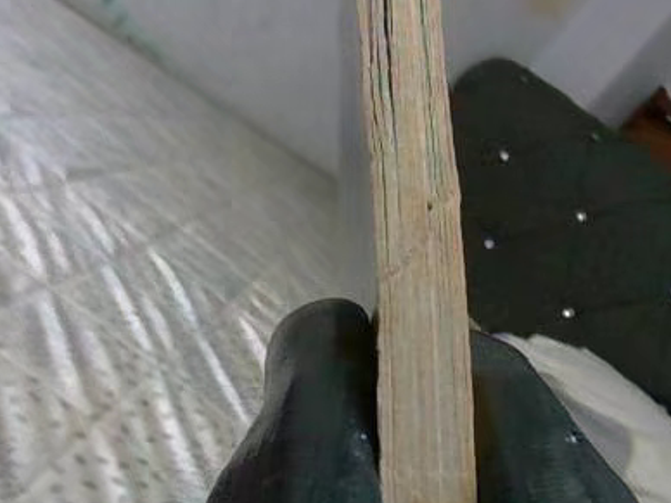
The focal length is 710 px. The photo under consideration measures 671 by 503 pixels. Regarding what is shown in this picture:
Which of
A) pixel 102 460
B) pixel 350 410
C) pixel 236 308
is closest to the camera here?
pixel 350 410

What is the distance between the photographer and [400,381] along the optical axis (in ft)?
0.22

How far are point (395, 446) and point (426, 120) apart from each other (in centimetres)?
4.3

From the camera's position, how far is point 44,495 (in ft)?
1.12

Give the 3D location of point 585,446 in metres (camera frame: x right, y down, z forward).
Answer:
(0.024, 0.019, 0.067)

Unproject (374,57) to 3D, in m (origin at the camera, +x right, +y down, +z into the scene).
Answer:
(0.005, -0.026, 0.097)

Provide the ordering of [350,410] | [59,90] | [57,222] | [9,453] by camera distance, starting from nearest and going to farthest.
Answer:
[350,410] → [9,453] → [57,222] → [59,90]

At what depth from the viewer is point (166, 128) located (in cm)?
108.2

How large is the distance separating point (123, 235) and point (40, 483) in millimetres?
346

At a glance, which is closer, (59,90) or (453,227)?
(453,227)

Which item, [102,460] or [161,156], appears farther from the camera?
[161,156]

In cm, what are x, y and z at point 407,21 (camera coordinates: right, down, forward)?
(1.0, -3.2, 9.9)

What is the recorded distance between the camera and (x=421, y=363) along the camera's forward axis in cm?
6.9

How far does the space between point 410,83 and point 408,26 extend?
0.035ft

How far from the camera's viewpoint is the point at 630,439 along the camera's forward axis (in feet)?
3.60

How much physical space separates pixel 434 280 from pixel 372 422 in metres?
0.02

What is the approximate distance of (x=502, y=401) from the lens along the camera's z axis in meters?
0.07

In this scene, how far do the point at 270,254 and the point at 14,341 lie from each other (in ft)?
1.71

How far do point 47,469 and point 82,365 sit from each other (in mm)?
105

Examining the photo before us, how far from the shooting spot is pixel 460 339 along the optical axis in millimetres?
72

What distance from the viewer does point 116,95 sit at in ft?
3.41

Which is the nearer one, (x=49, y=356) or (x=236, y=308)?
(x=49, y=356)

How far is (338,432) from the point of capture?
0.210 feet
